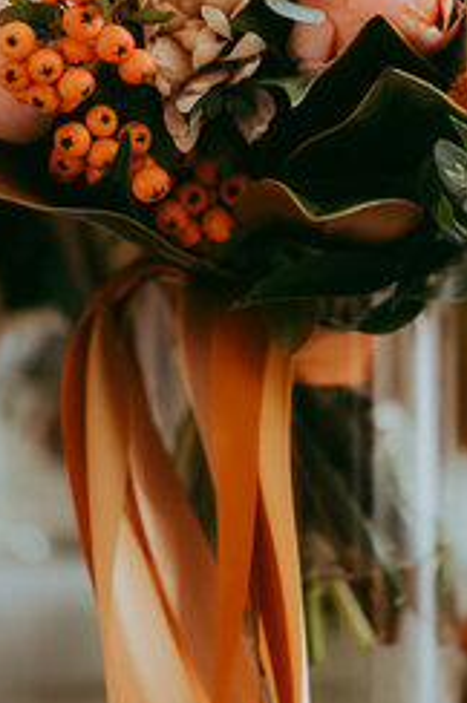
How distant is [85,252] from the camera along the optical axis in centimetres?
95

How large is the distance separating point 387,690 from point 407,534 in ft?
0.21

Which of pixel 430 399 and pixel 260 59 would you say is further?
pixel 430 399

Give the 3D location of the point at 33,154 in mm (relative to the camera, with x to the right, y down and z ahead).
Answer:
(-71, -70, 639)

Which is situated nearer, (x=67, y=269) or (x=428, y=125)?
(x=428, y=125)

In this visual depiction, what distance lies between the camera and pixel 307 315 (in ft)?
2.20

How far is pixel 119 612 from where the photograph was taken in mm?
661

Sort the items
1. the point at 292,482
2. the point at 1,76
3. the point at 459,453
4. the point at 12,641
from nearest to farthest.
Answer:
the point at 1,76 < the point at 292,482 < the point at 459,453 < the point at 12,641

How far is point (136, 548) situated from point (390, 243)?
0.15m

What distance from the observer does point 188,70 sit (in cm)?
60

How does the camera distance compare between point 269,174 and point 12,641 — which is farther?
point 12,641

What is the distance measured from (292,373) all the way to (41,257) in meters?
0.28

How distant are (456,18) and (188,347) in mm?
160

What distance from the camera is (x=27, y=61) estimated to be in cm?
58

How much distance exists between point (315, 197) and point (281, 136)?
25 millimetres

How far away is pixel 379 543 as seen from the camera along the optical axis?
75 centimetres

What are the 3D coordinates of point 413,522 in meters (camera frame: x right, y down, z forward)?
(0.07, 0.07, 0.75)

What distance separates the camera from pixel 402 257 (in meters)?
0.64

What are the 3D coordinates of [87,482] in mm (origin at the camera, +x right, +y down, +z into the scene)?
(-55, 49, 686)

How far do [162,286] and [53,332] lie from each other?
0.49m

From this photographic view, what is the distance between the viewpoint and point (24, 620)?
117cm

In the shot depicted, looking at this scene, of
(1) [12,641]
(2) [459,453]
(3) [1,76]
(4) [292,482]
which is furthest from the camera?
(1) [12,641]

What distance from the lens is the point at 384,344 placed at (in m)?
0.74
